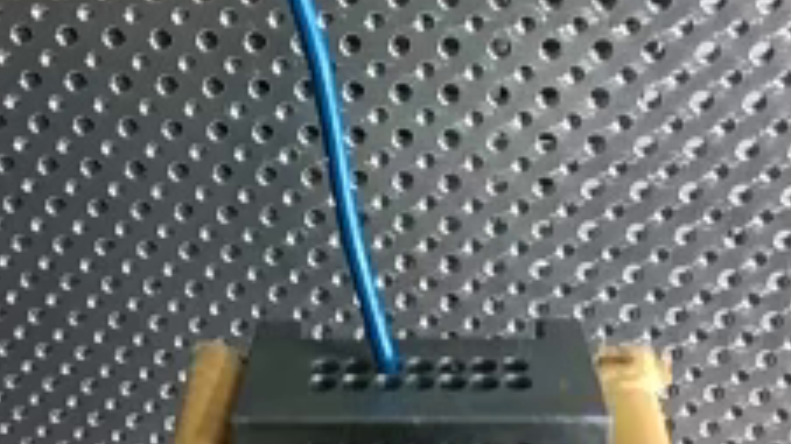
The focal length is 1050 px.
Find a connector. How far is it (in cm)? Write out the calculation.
Position in the image: (418, 431)
Edge pixels: (232, 410), (607, 410)
Apparent span = 607 - 232 = 375 px
Physical span ≈ 4.0 cm
Depth = focal length * physical span / apparent span = 1050 * 4.0 / 375 = 11.2 cm
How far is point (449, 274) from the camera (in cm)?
46.9
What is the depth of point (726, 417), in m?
0.485
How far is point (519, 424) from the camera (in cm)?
11.1
